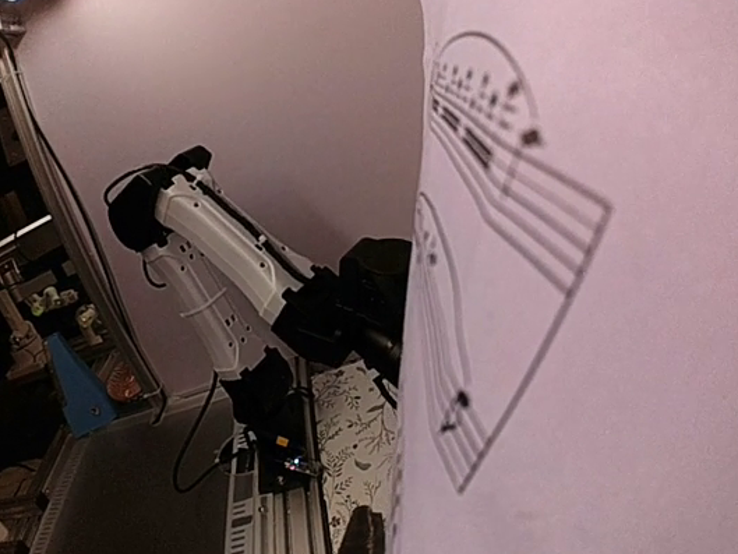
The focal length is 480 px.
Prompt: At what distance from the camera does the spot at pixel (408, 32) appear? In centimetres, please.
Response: about 66.6 cm

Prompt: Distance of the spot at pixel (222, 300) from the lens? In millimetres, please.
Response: about 555 mm

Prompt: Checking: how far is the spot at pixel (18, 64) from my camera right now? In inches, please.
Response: about 22.7 in

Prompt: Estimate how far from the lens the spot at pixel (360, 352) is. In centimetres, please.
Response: about 43.7 cm

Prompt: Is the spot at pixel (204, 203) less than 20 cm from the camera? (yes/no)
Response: no

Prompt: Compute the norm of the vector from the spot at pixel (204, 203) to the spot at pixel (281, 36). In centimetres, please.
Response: about 33.8 cm

